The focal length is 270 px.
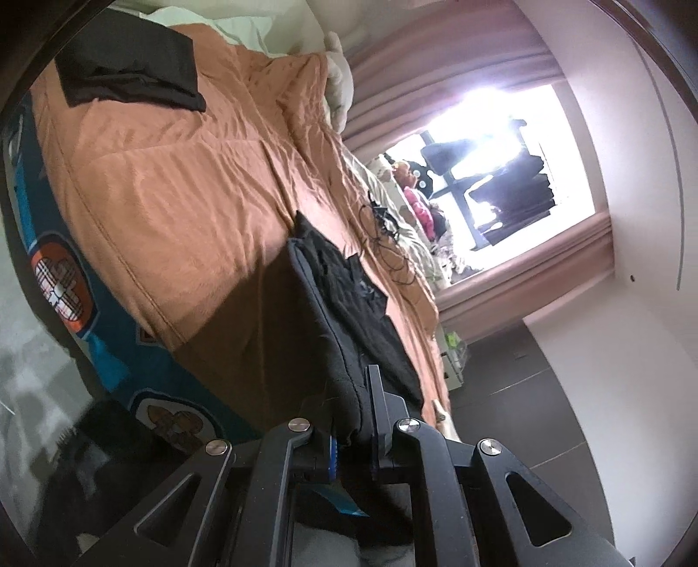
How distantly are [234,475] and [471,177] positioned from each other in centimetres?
268.2

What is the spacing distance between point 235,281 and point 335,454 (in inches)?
11.07

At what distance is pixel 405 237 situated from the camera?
151.5 centimetres

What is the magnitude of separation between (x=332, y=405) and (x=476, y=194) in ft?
7.814

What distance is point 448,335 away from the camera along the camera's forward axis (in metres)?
2.011

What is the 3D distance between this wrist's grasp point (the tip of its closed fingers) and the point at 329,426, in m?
0.049

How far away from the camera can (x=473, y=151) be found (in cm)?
182.0

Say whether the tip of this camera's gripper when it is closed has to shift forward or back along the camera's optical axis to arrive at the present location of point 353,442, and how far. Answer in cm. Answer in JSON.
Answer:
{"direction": "back", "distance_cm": 4.6}

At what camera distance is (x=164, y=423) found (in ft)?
1.089

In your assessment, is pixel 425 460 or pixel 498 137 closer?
pixel 425 460

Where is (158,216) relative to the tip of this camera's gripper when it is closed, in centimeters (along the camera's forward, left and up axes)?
(9.3, 20.5, 12.6)

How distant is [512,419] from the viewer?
58.70 inches

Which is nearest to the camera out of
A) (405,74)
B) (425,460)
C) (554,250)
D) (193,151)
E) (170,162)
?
(425,460)

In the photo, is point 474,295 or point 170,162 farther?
point 474,295

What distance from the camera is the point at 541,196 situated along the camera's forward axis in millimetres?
1821

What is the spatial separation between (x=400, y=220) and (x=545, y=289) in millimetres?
1463

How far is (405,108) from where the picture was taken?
138.7cm

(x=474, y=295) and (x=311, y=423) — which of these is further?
(x=474, y=295)

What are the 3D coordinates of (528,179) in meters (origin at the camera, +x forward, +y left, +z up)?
(1.791, -1.574, 1.081)

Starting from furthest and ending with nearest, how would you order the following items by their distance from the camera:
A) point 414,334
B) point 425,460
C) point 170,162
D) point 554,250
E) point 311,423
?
point 554,250
point 414,334
point 170,162
point 311,423
point 425,460

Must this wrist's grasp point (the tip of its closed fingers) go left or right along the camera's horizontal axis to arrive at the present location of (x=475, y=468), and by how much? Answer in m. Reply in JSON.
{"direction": "right", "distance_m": 0.037}

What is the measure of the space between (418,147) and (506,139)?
2.814ft

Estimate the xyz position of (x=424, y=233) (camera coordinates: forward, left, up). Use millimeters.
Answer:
(1971, -579, 527)

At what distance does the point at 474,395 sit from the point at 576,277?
140.8 centimetres

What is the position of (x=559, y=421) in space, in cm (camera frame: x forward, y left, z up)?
(125.1, -140.6, -79.9)

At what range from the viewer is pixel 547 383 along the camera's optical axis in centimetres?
150.5

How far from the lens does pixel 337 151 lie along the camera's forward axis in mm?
920
